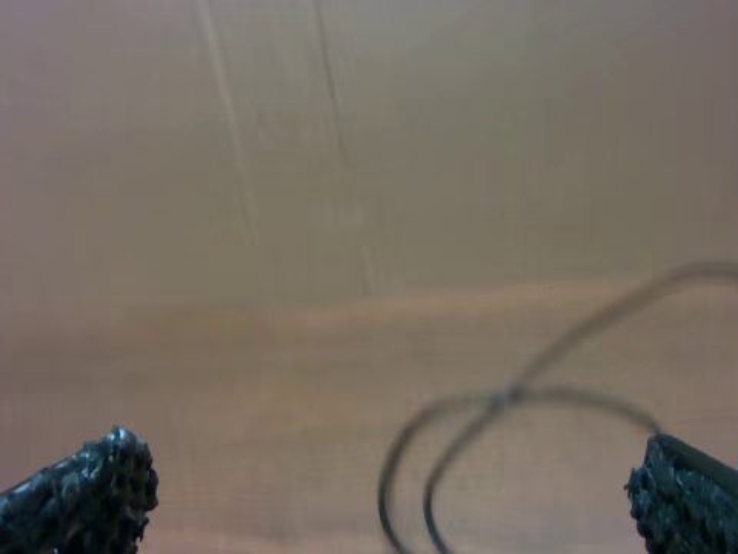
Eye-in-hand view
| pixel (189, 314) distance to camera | 71.2 centimetres |
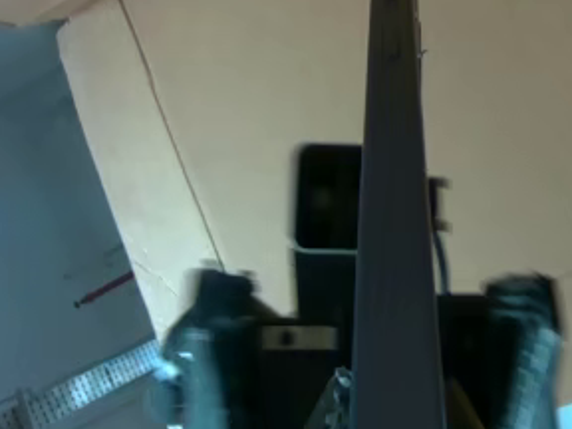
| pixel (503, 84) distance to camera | 78.3 centimetres |
